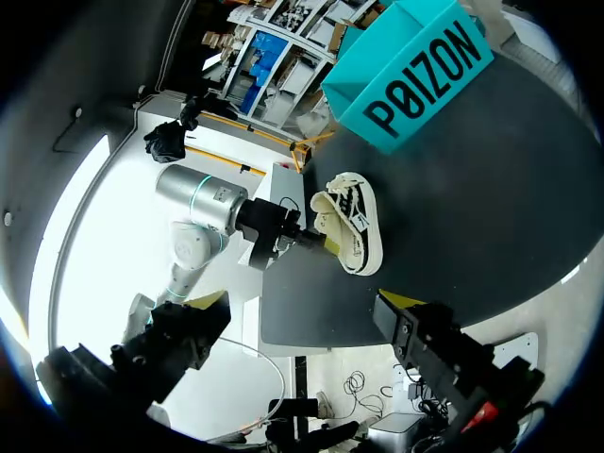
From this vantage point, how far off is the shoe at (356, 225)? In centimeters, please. 37.2 centimeters.
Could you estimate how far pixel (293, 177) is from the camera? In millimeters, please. 782 millimeters.
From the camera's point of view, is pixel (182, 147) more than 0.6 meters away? Yes.
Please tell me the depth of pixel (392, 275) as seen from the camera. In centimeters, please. 33.3 centimeters.
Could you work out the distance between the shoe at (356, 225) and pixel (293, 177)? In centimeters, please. 47.3 centimeters.
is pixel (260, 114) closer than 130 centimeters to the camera No.
